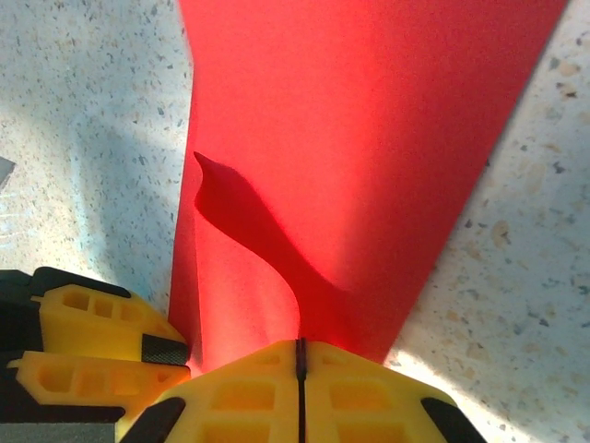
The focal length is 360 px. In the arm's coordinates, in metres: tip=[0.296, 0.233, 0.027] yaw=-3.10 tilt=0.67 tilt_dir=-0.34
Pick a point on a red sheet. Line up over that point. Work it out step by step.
Red sheet: at (348, 117)
Where the gripper would land: (336, 331)
Offset right in the image ~ 0.002 m
Offset up in the image ~ 0.060 m
Image right, in the arm's axes = (cos(yaw), sin(yaw)) = (cos(-3.10), sin(-3.10)) = (-0.999, -0.042)
Image up, in the arm's axes = (-sin(yaw), cos(yaw)) = (0.042, -0.999)
Move = offset right * image right + offset up * image up = 0.002 * (-0.999, -0.042) + 0.060 * (0.042, -0.999) = (0.001, -0.060) m
Target = tip + move = (0.296, 0.233) + (0.001, -0.060) = (0.297, 0.173) m
Length of the move = sqrt(0.001**2 + (-0.060)**2) = 0.060 m
Lined up already (within 0.02 m)? 0.060 >= 0.02, so no
